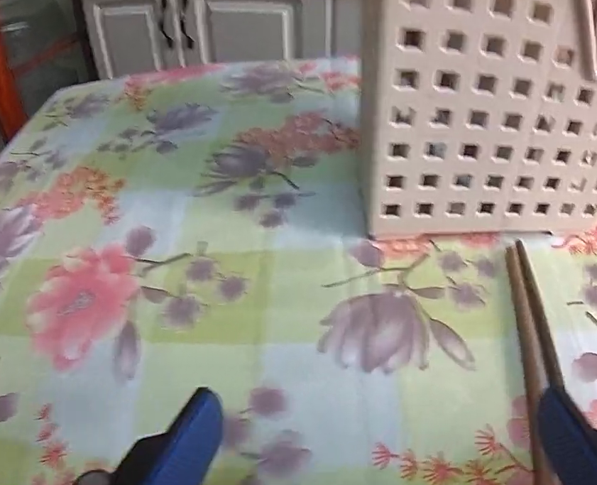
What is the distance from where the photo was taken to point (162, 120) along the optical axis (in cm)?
35.3

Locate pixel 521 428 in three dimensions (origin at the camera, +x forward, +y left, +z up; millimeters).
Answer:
(152, -90, -77)

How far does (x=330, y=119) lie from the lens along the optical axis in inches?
12.99

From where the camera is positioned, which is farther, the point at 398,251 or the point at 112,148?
the point at 112,148

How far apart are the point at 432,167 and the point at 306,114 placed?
167mm

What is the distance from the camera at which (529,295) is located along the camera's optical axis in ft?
0.65

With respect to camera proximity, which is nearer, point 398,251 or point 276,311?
point 276,311

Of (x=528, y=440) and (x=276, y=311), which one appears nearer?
(x=528, y=440)

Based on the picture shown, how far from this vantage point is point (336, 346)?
190 mm

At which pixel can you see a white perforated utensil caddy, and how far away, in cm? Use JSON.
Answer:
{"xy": [495, 121], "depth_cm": 17.4}

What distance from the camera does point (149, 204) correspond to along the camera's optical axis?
0.27 meters

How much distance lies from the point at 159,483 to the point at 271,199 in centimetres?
20.4

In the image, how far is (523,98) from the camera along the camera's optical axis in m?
0.16

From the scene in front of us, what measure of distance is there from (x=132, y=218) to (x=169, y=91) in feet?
0.60

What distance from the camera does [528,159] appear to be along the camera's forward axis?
190 millimetres

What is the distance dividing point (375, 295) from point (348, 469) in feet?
0.28

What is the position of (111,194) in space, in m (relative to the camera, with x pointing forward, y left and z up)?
(0.285, 0.131, 0.034)

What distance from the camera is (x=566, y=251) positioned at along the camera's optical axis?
21.9 cm
